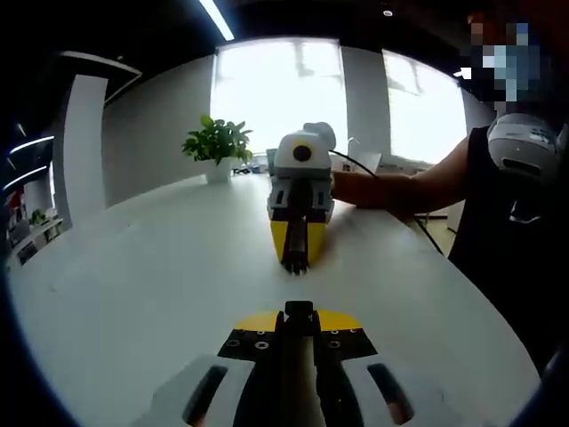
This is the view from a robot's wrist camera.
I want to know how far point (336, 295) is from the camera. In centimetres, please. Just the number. 15.6
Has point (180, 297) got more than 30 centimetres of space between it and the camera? no
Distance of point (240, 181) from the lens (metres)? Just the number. 0.874
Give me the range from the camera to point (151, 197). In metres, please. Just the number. 0.683
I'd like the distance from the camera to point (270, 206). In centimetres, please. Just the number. 22.1
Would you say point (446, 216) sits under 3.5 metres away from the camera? yes
